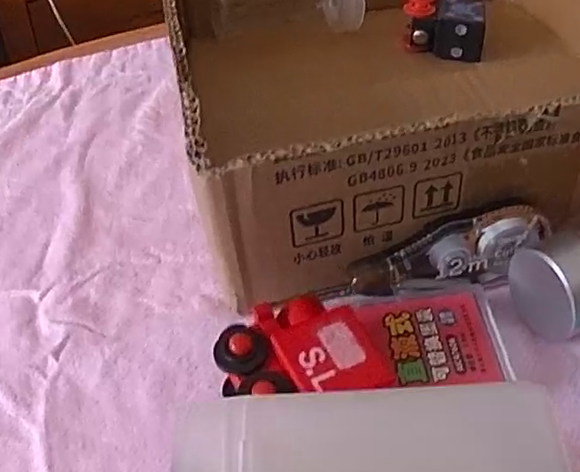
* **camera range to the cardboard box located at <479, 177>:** 25 cm
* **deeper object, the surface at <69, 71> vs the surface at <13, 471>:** the surface at <69, 71>
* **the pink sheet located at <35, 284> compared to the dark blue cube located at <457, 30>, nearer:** the pink sheet
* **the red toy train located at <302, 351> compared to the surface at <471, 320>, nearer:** the red toy train located at <302, 351>
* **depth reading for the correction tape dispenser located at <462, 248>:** 26 cm
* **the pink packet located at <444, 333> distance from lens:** 25 cm
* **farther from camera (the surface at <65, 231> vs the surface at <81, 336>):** the surface at <65, 231>
